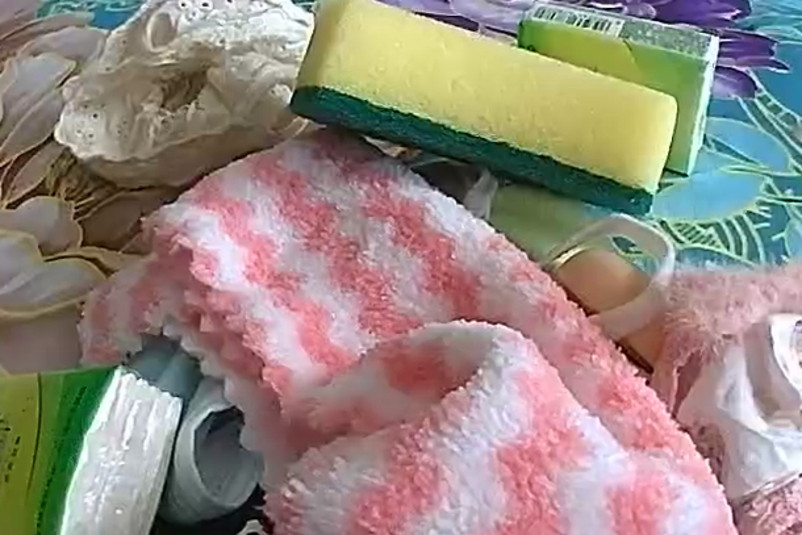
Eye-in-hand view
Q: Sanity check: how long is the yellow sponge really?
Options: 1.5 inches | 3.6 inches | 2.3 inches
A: 3.6 inches
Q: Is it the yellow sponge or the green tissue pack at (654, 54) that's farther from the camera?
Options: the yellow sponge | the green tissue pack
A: the green tissue pack
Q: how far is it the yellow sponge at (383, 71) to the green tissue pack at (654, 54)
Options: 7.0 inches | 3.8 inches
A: 3.8 inches
